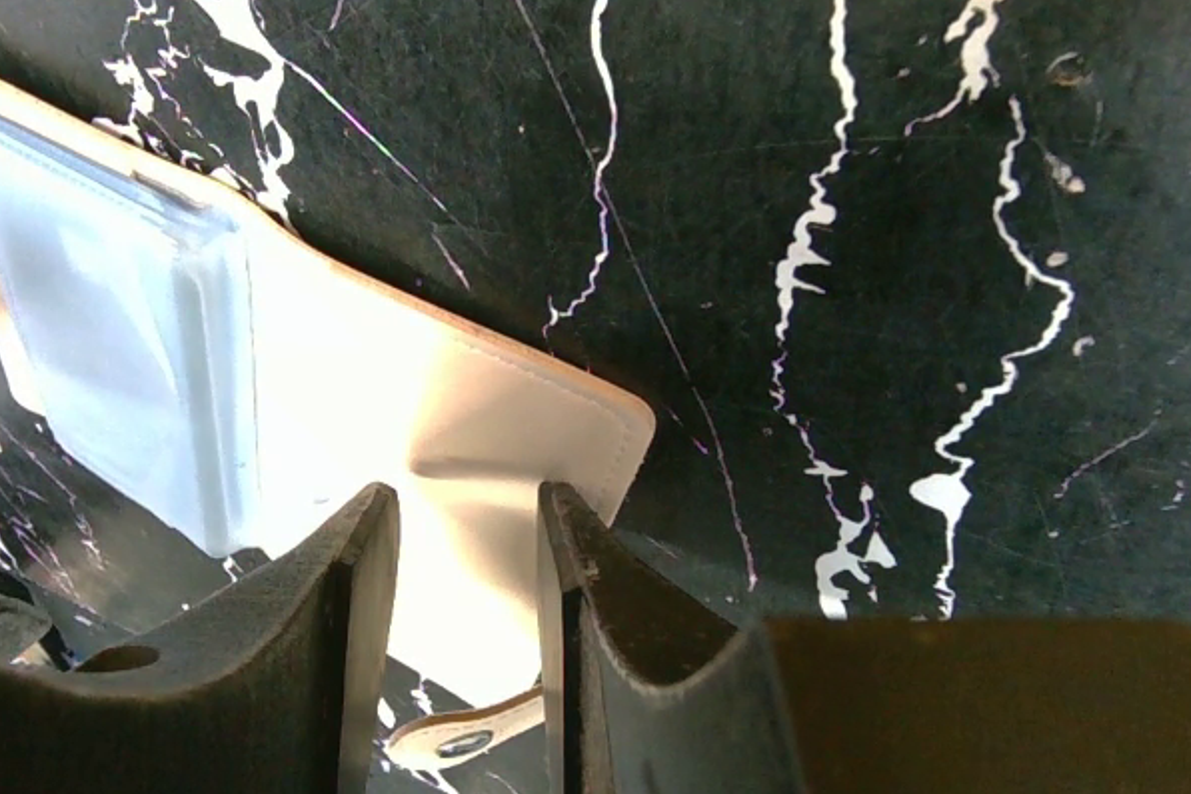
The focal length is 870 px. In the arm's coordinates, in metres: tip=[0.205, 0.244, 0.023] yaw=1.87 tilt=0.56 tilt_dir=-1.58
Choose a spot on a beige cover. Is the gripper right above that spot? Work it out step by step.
Beige cover: at (408, 401)
Going straight down, the gripper lands at: (482, 476)
Offset right in the picture ≈ -0.014 m
Offset up in the picture ≈ 0.012 m
Picture right, in the arm's axes = (cos(yaw), sin(yaw)) = (cos(1.87), sin(1.87)) = (-0.295, 0.956)
Picture up, in the arm's axes = (-sin(yaw), cos(yaw)) = (-0.956, -0.295)
Move = offset right · picture right + offset up · picture up = -0.014 · (-0.295, 0.956) + 0.012 · (-0.956, -0.295) = (-0.007, -0.017) m
Goal = tip + move = (0.205, 0.244) + (-0.007, -0.017) = (0.198, 0.227) m
Distance to move = √((-0.007)² + (-0.017)²) = 0.018 m
Lined up (within 0.02 m)? 0.018 < 0.02, so yes
